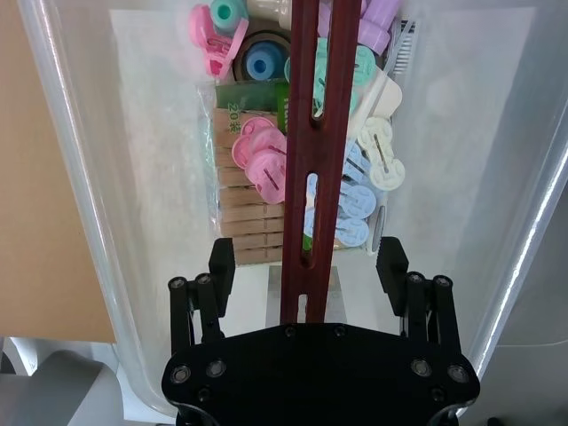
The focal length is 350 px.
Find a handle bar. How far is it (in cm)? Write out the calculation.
Pixel: (314, 132)
Opposite edges: (286, 160), (342, 162)
Size in the image = √((342 - 286)² + (162 - 160)²) = 56 px
True size ≈ 2.1 cm
Distance = focal length × true size / size in the image = 350 × 2.1 / 56 = 13.1 cm
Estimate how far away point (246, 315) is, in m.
0.363
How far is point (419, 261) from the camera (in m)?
0.340
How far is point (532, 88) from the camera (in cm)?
26.4
